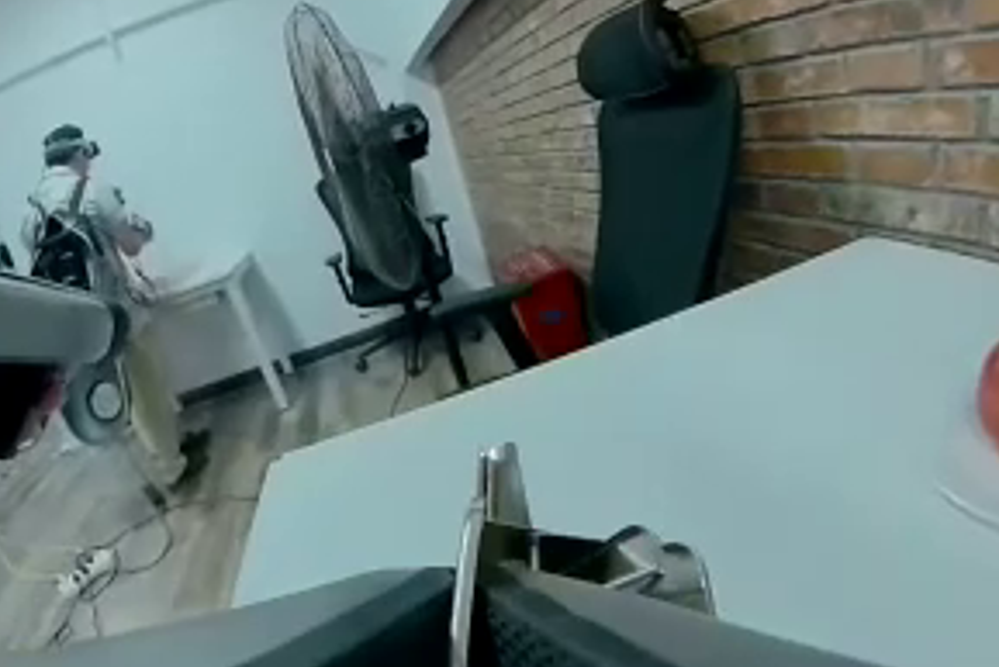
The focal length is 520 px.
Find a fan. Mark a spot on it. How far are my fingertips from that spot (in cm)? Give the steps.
Where the fingertips would meet: pixel (428, 562), depth ≈ 10.7 cm
Fan: pixel (368, 150), depth ≈ 131.2 cm
Ahead = object depth - fingertip depth = 131.2 - 10.7 = 120.5 cm
Right of the fingertips ≈ -23.3 cm
Down from the fingertips ≈ -48.7 cm
Distance = √(ahead² + right² + down²) = √(120.5² + (-23.3)² + (-48.7)²) = 132.0 cm
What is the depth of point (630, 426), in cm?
41.8
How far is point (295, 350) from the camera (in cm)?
303.4
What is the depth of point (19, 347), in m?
0.162
